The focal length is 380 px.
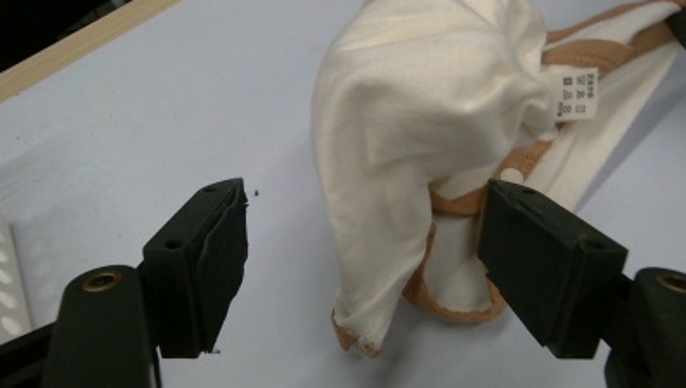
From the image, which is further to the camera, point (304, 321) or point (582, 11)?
point (582, 11)

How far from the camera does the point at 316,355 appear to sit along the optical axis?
136 mm

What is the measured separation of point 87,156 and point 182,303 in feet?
0.654

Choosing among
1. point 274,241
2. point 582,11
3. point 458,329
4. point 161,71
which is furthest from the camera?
point 161,71

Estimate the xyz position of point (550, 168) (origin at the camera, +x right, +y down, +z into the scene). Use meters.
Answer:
(0.074, -0.009, 0.135)

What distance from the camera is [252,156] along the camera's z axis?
0.196 meters

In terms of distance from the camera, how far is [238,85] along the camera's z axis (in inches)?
9.04

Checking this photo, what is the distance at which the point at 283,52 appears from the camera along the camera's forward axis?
239 millimetres

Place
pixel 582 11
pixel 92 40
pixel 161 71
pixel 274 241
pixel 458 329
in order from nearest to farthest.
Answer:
pixel 458 329 → pixel 274 241 → pixel 582 11 → pixel 161 71 → pixel 92 40

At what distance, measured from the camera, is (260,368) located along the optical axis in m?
0.137

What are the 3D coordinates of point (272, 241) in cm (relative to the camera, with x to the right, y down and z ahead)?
(-3.1, 2.1, 16.6)

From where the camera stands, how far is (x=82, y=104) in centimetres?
24.9

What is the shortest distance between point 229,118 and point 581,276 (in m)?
0.193

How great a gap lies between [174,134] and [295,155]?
0.079 m

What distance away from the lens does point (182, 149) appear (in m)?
0.208

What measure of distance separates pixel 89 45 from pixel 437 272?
13.72 inches

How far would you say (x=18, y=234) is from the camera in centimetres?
19.6

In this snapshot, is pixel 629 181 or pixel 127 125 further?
pixel 127 125

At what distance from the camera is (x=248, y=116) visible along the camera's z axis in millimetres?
213

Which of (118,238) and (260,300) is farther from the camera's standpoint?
(118,238)

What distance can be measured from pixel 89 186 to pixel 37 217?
0.101ft

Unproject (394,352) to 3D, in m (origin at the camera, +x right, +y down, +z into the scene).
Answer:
(0.018, 0.056, 0.132)

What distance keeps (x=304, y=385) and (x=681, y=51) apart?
0.751 ft
